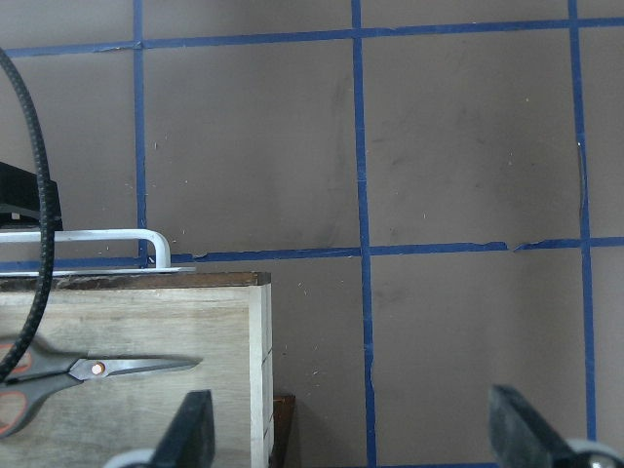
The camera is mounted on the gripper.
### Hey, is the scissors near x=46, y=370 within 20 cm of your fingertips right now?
No.

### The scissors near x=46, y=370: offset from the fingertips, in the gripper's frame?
Left by 23.0 cm / down by 7.3 cm / forward by 19.6 cm.

